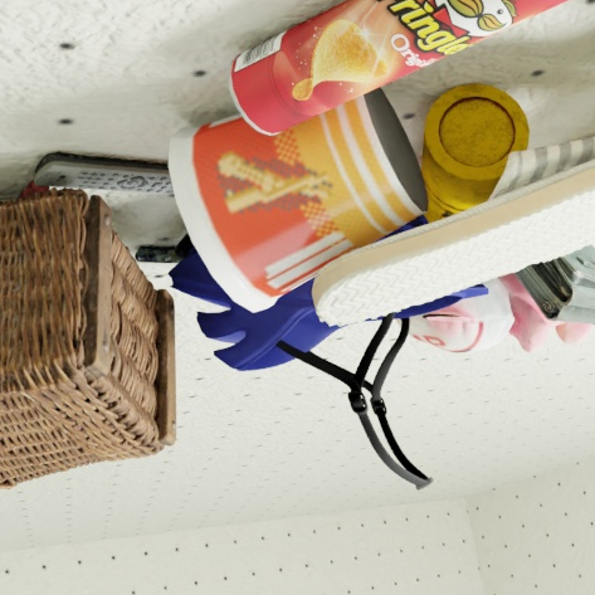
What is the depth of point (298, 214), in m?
0.66
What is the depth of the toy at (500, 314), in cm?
112.1
